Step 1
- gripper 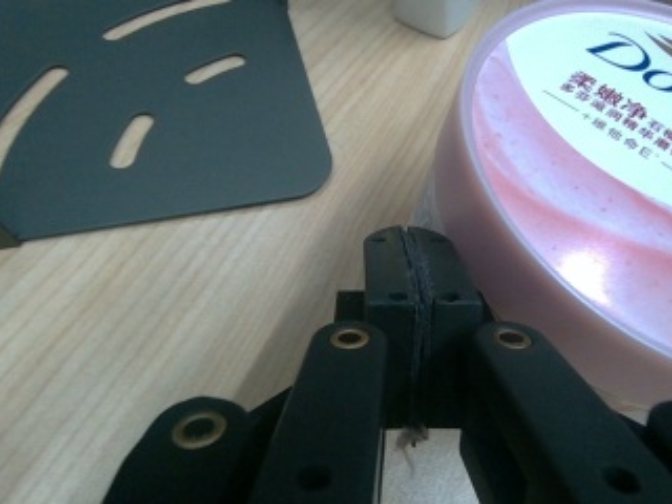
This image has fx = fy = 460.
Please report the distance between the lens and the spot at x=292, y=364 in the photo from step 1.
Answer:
Along the camera's viewing axis, the spot at x=292, y=364 in the photo from step 1 is 13.2 centimetres out.
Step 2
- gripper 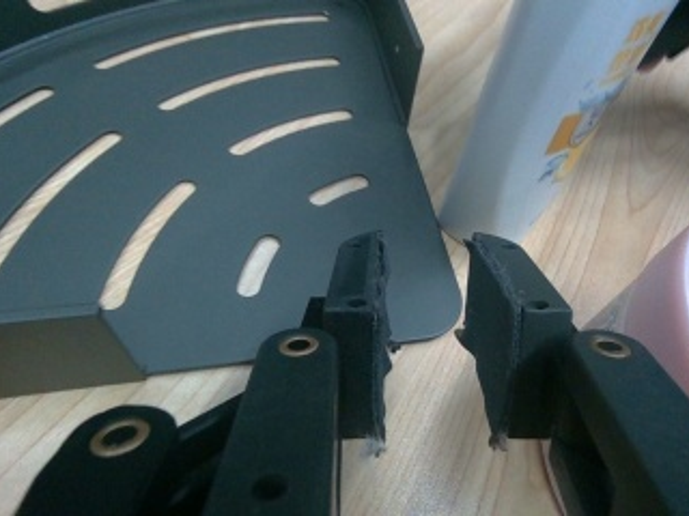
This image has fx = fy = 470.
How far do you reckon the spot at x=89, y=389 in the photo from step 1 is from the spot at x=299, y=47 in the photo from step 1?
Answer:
As the crow flies, the spot at x=89, y=389 in the photo from step 1 to the spot at x=299, y=47 in the photo from step 1 is 15.1 centimetres.
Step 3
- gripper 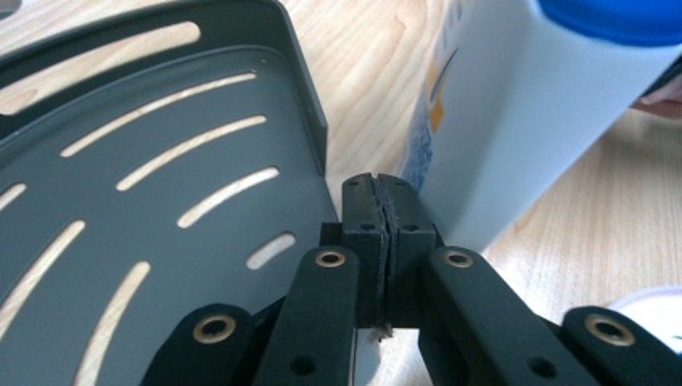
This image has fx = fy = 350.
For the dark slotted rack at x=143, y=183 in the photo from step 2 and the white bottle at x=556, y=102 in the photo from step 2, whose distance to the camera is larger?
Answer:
Depth comparison of the dark slotted rack at x=143, y=183 in the photo from step 2 and the white bottle at x=556, y=102 in the photo from step 2: the farther is the dark slotted rack.
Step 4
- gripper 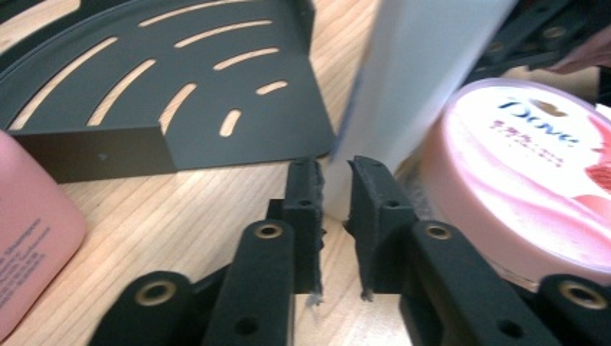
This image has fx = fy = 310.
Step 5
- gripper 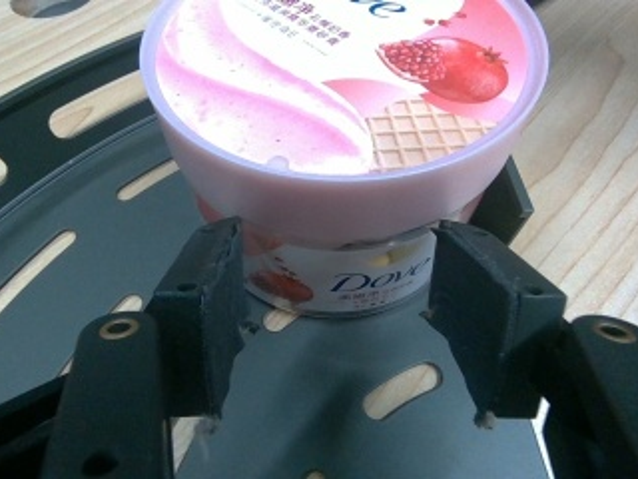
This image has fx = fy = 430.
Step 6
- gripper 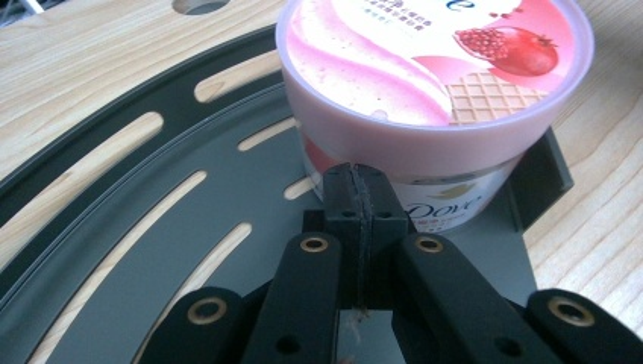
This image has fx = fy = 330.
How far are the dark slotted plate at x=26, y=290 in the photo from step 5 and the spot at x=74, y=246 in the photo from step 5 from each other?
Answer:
The vector from the dark slotted plate at x=26, y=290 in the photo from step 5 to the spot at x=74, y=246 in the photo from step 5 has a length of 2.2 centimetres.
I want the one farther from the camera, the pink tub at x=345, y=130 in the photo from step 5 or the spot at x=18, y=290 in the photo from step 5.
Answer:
Comparing how far the pink tub at x=345, y=130 in the photo from step 5 and the spot at x=18, y=290 in the photo from step 5 are from the camera, the farther is the spot at x=18, y=290 in the photo from step 5.
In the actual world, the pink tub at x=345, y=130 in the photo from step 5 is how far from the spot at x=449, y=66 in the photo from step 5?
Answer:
A string stretched from the pink tub at x=345, y=130 in the photo from step 5 to the spot at x=449, y=66 in the photo from step 5 would measure 2.7 centimetres.
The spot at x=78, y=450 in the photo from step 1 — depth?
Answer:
From where the picture was taken, the spot at x=78, y=450 in the photo from step 1 is about 11.8 centimetres away.
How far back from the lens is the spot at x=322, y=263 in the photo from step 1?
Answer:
From the lens, the spot at x=322, y=263 in the photo from step 1 is about 14.8 centimetres away.
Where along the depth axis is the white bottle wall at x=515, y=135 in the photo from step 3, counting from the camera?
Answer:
As far as I can tell, the white bottle wall at x=515, y=135 in the photo from step 3 is 7.9 centimetres from the camera.
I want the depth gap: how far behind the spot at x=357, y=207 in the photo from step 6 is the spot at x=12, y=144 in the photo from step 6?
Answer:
How much farther the spot at x=12, y=144 in the photo from step 6 is than the spot at x=357, y=207 in the photo from step 6 from the camera: 11.0 centimetres.
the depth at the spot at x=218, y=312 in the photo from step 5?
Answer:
The camera depth at the spot at x=218, y=312 in the photo from step 5 is 7.5 centimetres.
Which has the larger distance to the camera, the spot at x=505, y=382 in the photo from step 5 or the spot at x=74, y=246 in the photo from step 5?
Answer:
When the spot at x=505, y=382 in the photo from step 5 and the spot at x=74, y=246 in the photo from step 5 are compared by camera distance, the farther is the spot at x=74, y=246 in the photo from step 5.
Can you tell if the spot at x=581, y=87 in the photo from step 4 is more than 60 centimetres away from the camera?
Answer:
no
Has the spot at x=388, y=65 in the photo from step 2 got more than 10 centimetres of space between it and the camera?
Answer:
yes
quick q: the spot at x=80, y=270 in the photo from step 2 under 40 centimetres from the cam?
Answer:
yes
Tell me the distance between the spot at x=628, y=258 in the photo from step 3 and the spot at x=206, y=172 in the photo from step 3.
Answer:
The vector from the spot at x=628, y=258 in the photo from step 3 to the spot at x=206, y=172 in the photo from step 3 has a length of 22.4 centimetres.
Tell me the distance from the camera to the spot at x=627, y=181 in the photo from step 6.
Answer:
Measured from the camera, the spot at x=627, y=181 in the photo from step 6 is 15.0 centimetres away.
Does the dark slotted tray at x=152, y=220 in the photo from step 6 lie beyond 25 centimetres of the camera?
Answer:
no
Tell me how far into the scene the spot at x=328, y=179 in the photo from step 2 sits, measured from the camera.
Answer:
The range from the camera to the spot at x=328, y=179 in the photo from step 2 is 18.8 centimetres.
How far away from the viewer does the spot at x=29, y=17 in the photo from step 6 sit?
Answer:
The camera depth at the spot at x=29, y=17 in the photo from step 6 is 26.7 centimetres.
